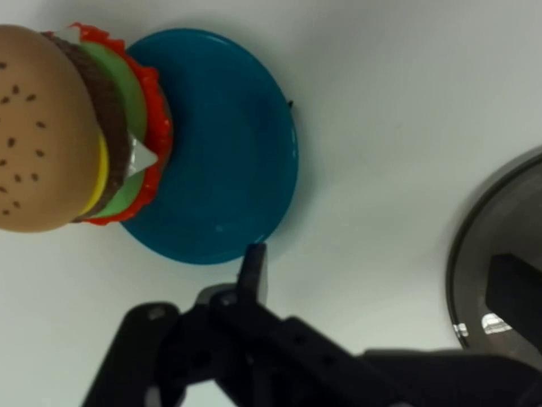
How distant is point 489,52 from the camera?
0.147 metres

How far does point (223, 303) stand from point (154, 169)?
0.074 meters

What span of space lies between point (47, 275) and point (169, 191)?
0.314ft

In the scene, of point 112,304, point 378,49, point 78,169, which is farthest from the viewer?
point 112,304

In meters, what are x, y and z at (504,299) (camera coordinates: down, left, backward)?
(0.034, -0.083, -0.143)

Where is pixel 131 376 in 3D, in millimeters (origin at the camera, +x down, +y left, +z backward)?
(36, 29, -89)

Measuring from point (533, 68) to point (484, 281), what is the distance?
8.2 centimetres

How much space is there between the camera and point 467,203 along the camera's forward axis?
0.160 meters

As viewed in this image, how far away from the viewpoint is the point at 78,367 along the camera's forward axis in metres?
0.242

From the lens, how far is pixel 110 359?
0.095 m

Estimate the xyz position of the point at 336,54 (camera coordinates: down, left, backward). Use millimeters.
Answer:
(-59, -26, -163)

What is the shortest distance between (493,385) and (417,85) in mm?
111

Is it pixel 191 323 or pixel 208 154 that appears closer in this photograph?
pixel 191 323

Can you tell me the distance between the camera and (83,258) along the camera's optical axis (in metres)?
0.223

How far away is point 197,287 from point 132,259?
0.037 m

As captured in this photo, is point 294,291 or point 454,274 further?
point 294,291

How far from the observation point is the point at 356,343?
188 millimetres

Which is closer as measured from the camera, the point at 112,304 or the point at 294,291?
the point at 294,291

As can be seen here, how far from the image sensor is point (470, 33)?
0.147m

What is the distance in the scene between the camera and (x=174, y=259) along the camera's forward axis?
0.195 metres

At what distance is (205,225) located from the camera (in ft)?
0.623

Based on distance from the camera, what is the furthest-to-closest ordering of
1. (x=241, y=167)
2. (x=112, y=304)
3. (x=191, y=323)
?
(x=112, y=304) > (x=241, y=167) > (x=191, y=323)

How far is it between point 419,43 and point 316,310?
0.396ft
